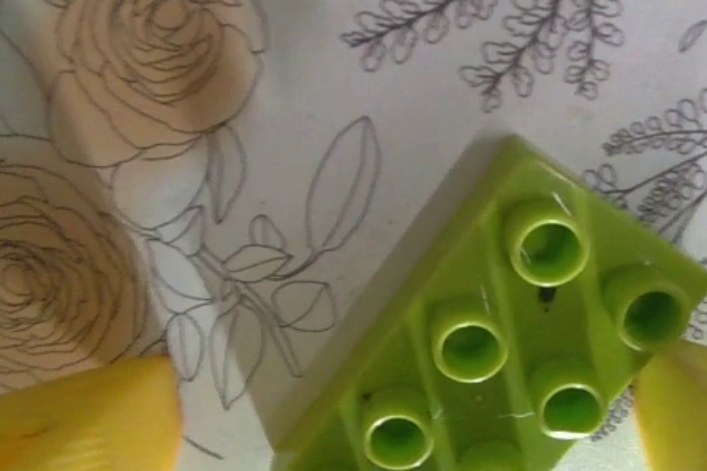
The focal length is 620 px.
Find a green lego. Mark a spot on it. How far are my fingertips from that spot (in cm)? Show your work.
Where the fingertips would meet: at (404, 376), depth: about 9.4 cm
Green lego: at (543, 296), depth: about 8.0 cm
Ahead = object depth - fingertip depth = 8.0 - 9.4 = -1.4 cm
Right of the fingertips: about 1.8 cm
Down from the fingertips: about -1.6 cm
Distance = sqrt(ahead^2 + right^2 + down^2) = sqrt((-1.4)^2 + 1.8^2 + (-1.6)^2) = 2.8 cm
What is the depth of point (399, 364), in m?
0.082
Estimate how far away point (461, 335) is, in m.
0.080
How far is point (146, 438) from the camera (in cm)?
8.4
